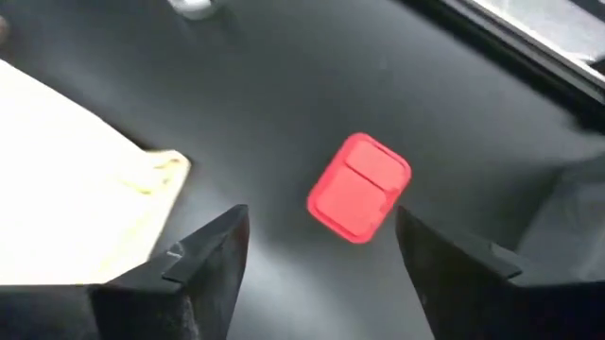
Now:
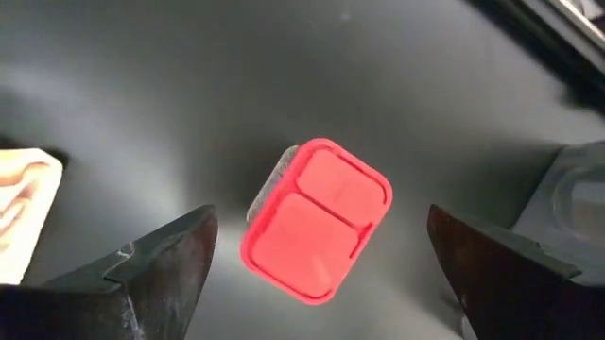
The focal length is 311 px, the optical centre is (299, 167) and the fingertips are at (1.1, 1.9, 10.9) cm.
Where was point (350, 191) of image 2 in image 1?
[381, 167]
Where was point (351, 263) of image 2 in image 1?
[382, 216]
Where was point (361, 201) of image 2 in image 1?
[389, 174]
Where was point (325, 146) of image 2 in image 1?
[364, 138]
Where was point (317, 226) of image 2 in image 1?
[359, 188]
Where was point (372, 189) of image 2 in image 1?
[396, 166]
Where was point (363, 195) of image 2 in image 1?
[390, 170]
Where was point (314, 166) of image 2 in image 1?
[357, 150]
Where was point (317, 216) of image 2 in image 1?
[359, 182]
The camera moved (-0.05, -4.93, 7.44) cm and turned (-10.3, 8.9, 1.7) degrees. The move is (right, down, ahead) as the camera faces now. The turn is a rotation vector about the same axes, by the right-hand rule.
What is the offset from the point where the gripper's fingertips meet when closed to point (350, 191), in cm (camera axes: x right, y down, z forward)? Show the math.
Same point in image 1: (381, 167)
Lens distortion: small
Corrected for the turn = (381, 167) rotated by (10.3, -8.9, -1.7) degrees = (331, 109)
Disparity in y = 109 − 191 = -82 px
Pixels from centre = 109 − 167 = -58 px
Depth = (focal length × move down − pixels from centre × move ahead) / disparity = (311 × (-4.93) − (-58) × 7.44) / (-82) = (-1533.23 − (-431.52)) / (-82) = -1101.71 / (-82) = 13.4 cm
Right of the camera = (x − centre x) × depth / focal length = (350 − 299) × 13.4 / 311 = 2.2 cm
Down from the camera = (y − centre y) × depth / focal length = (191 − 167) × 13.4 / 311 = 1.0 cm
Offset = (right, down, depth) − fingertips = (2.2, 1.0, 13.4) − (1.1, 1.9, 10.9) = (1.1, -0.9, 2.5) cm
Between the fingers? no
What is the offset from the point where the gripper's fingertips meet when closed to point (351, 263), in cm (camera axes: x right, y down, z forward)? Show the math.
Same point in image 1: (382, 216)
Lens distortion: small
Corrected for the turn = (382, 216) rotated by (10.3, -8.9, -1.7) degrees = (332, 157)
Disparity in y = 157 − 263 = -106 px
Pixels from centre = 157 − 167 = -10 px
Depth = (focal length × move down − pixels from centre × move ahead) / disparity = (311 × (-4.93) − (-10) × 7.44) / (-106) = (-1533.23 − (-74.4)) / (-106) = -1458.83 / (-106) = 13.8 cm
Right of the camera = (x − centre x) × depth / focal length = (351 − 299) × 13.8 / 311 = 2.3 cm
Down from the camera = (y − centre y) × depth / focal length = (263 − 167) × 13.8 / 311 = 4.3 cm
Offset = (right, down, depth) − fingertips = (2.3, 4.3, 13.8) − (1.1, 1.9, 10.9) = (1.2, 2.4, 2.9) cm
Between the fingers? no
